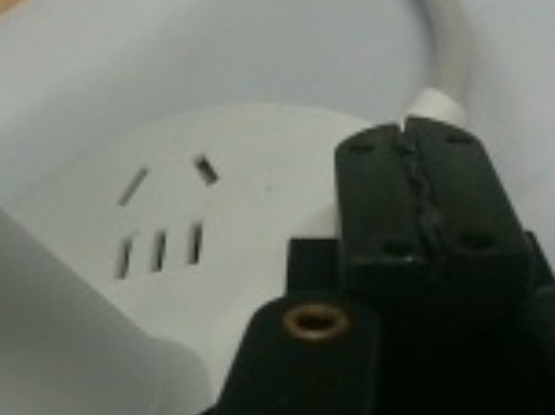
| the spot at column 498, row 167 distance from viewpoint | 14.4 centimetres |
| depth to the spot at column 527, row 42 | 15.7 centimetres |
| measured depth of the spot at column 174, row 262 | 12.1 centimetres |
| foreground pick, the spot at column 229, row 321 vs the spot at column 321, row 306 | the spot at column 321, row 306 |
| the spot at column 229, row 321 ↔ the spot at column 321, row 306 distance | 4.0 centimetres |
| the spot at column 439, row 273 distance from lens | 7.3 centimetres |
